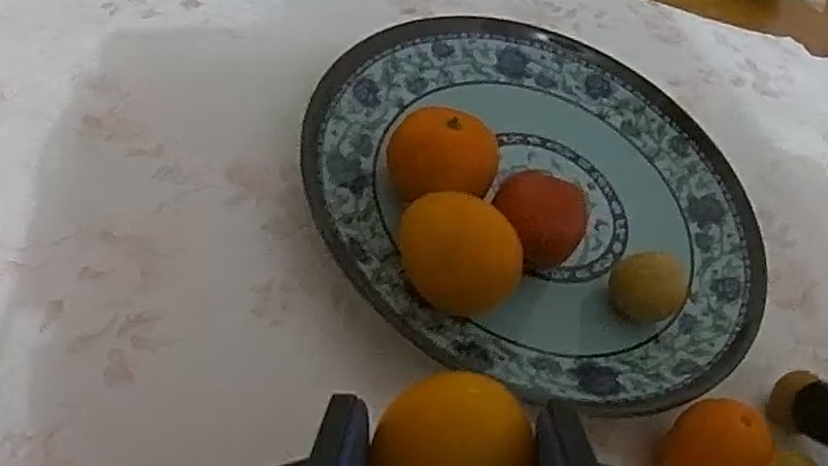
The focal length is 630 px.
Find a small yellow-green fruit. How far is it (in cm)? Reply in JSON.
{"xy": [647, 280], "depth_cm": 19.2}
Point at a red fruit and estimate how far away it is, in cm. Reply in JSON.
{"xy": [543, 206], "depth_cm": 18.8}
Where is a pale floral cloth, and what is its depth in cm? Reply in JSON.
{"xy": [68, 309], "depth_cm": 15.6}
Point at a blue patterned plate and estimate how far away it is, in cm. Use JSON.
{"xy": [566, 108], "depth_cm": 26.0}
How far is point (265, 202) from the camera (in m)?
0.197
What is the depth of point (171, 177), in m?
0.192
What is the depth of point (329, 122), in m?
0.204
